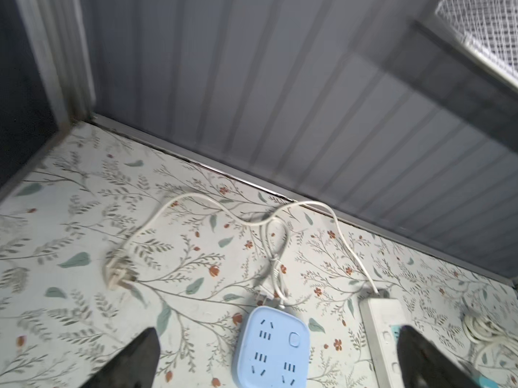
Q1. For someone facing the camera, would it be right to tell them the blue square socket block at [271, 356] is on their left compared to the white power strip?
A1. No.

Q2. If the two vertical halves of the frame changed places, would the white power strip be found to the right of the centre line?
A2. No.

